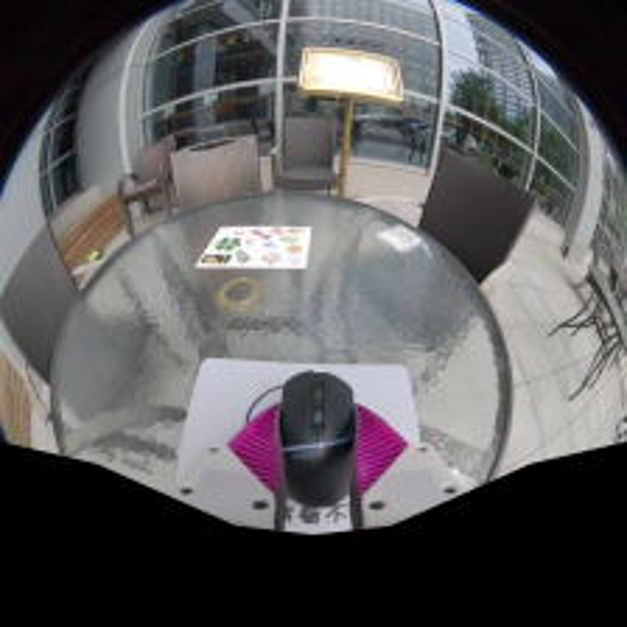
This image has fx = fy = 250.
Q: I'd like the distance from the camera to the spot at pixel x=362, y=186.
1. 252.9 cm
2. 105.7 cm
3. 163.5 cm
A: 1
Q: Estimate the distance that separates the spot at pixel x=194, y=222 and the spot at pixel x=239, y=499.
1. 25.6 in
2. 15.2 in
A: 1
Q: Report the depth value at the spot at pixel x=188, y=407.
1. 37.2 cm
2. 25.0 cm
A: 2
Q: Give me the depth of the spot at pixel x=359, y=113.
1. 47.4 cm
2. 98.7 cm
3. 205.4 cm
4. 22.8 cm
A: 3
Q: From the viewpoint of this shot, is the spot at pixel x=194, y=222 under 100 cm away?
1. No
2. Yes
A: 2
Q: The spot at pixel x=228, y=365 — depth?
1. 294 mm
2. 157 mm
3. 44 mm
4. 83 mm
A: 1
